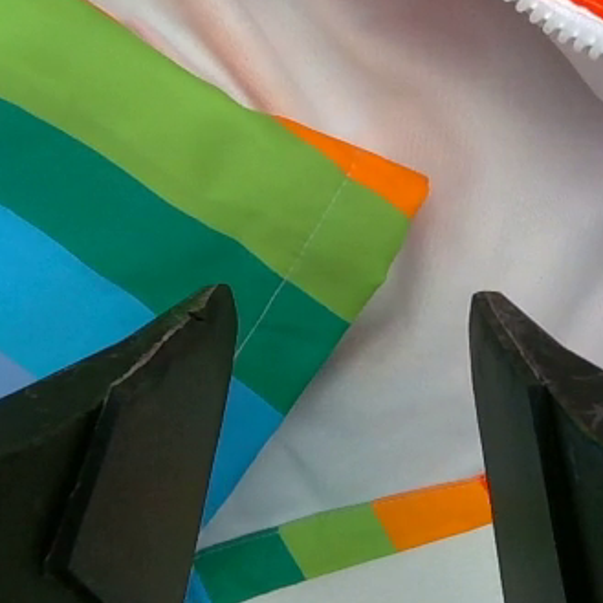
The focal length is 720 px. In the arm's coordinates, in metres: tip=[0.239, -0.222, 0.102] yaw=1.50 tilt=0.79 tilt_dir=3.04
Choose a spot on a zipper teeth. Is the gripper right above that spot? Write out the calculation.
Zipper teeth: at (536, 8)
Going straight down, the gripper lands at: (351, 279)
Gap right in the image ≈ 0.038 m
Gap up in the image ≈ 0.061 m
Image right, in the arm's axes = (cos(yaw), sin(yaw)) = (cos(1.50), sin(1.50)) = (0.071, 0.997)
Image up, in the arm's axes = (-sin(yaw), cos(yaw)) = (-0.997, 0.071)
Move = gap right × image right + gap up × image up = 0.038 × (0.071, 0.997) + 0.061 × (-0.997, 0.071) = (-0.058, 0.042) m
Goal = tip + move = (0.239, -0.222) + (-0.058, 0.042) = (0.181, -0.180) m
Length of the move = √((-0.058)² + 0.042²) = 0.072 m
Lined up (within 0.02 m)? 0.072 ≥ 0.02, so no
